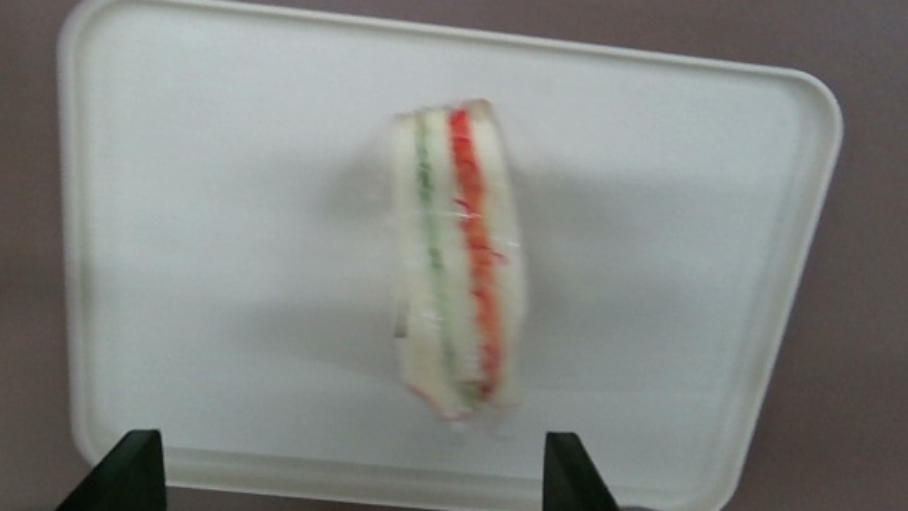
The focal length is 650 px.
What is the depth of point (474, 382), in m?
0.300
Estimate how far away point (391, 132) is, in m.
0.322
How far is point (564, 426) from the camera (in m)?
0.371
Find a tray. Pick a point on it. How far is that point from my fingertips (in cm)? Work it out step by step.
Where the fingertips would meet: pixel (359, 440), depth ≈ 16.3 cm
Tray: pixel (230, 242), depth ≈ 33.8 cm
Ahead = object depth - fingertip depth = 33.8 - 16.3 = 17.5 cm
Right of the fingertips ≈ -8.0 cm
Down from the fingertips ≈ -4.8 cm
Distance = √(ahead² + right² + down²) = √(17.5² + (-8.0)² + (-4.8)²) = 19.8 cm
